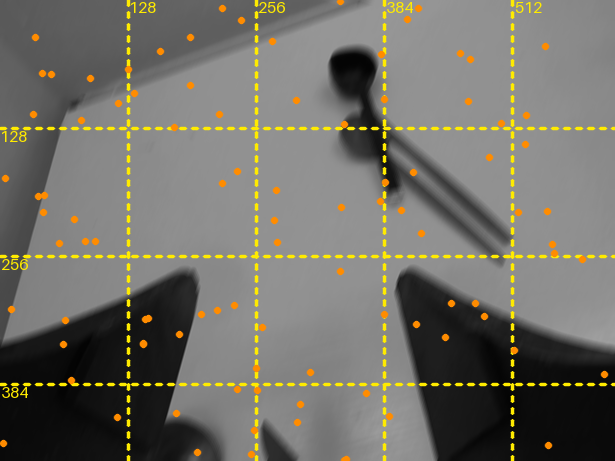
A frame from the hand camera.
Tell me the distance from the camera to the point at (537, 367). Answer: Its depth is about 5.9 cm.
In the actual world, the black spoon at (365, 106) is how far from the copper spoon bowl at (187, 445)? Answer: Around 29.3 cm, point to point.
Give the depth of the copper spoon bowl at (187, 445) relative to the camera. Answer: Approximately 21.8 cm.
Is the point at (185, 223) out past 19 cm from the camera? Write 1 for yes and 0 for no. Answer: 1
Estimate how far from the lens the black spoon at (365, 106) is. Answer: Roughly 33.7 cm.
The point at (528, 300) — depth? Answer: I'd say 23.3 cm.
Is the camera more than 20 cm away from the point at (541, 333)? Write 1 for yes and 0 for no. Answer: 0
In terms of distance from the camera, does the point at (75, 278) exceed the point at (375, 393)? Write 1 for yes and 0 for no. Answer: 1
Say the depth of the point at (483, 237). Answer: It's about 26.0 cm away.
